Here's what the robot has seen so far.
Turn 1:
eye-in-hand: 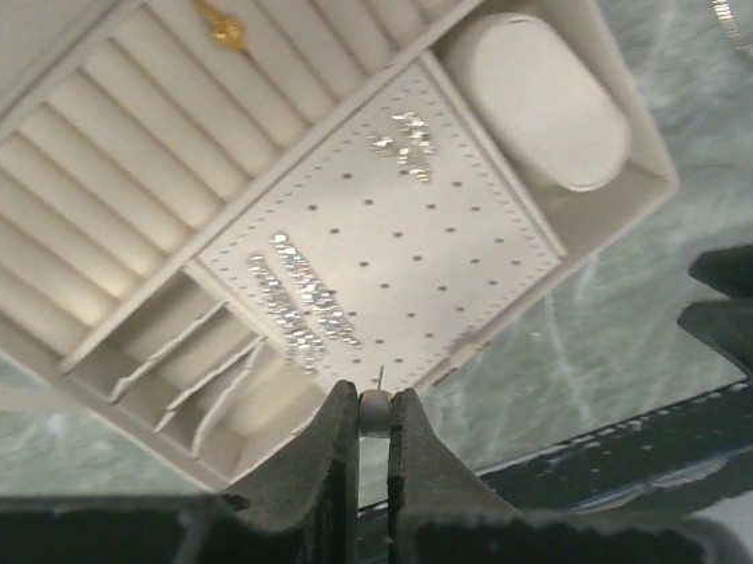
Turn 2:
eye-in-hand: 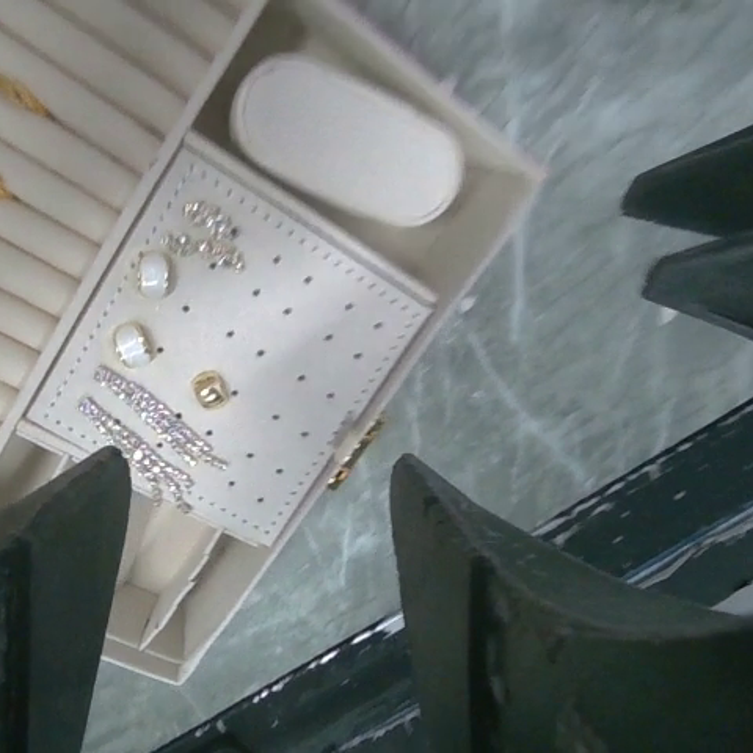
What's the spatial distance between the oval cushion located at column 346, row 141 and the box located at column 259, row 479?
11.4 centimetres
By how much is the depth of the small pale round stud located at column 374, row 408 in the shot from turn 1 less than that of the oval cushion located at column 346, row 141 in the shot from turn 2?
7.7 centimetres
